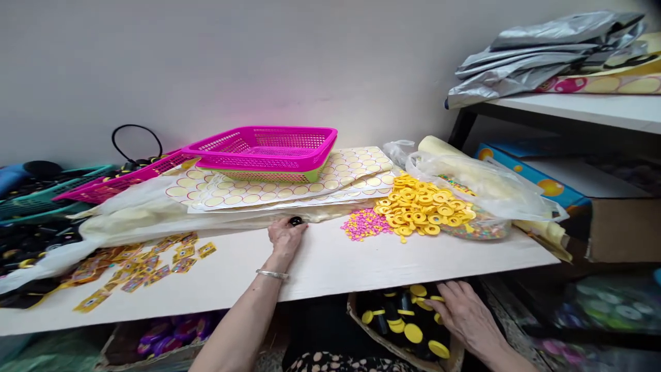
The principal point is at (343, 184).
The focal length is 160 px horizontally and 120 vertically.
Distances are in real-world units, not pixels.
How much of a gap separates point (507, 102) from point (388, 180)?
341 mm

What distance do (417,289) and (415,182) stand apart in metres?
0.317

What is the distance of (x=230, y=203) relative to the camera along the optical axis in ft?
1.387

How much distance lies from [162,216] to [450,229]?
0.747 m

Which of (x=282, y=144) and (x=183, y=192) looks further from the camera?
(x=282, y=144)

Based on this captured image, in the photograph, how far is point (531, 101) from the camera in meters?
0.337

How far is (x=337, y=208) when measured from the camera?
46.8 cm

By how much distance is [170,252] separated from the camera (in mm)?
455

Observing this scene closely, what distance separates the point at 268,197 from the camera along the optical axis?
43.7 cm

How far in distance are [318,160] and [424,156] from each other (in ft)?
1.082

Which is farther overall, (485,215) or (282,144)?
(282,144)

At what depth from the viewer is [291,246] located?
35.9 centimetres

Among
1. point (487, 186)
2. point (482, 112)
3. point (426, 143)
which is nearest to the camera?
point (487, 186)

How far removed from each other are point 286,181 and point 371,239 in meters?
0.309

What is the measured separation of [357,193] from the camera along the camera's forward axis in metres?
0.450

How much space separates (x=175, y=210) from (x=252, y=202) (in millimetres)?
222

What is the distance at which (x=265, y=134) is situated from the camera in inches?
22.48

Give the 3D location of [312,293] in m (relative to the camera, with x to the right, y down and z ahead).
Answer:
(-0.058, 0.275, 0.312)

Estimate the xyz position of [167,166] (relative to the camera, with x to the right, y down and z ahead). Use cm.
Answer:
(-55.5, -7.8, 52.0)

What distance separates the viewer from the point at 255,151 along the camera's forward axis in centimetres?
59.3

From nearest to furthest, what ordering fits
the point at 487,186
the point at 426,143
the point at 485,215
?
1. the point at 485,215
2. the point at 487,186
3. the point at 426,143

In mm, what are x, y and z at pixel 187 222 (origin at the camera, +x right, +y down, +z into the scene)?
(-431, 142, 456)
